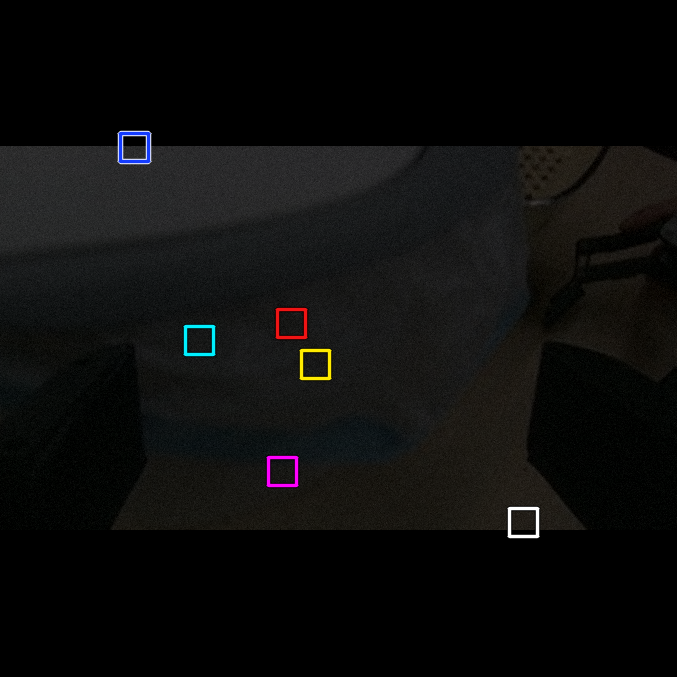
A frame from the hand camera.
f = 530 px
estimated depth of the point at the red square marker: 5 inches.
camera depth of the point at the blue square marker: 5 inches.
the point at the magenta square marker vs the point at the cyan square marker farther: The point at the magenta square marker.
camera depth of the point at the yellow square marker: 6 inches.
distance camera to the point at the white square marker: 14 inches.
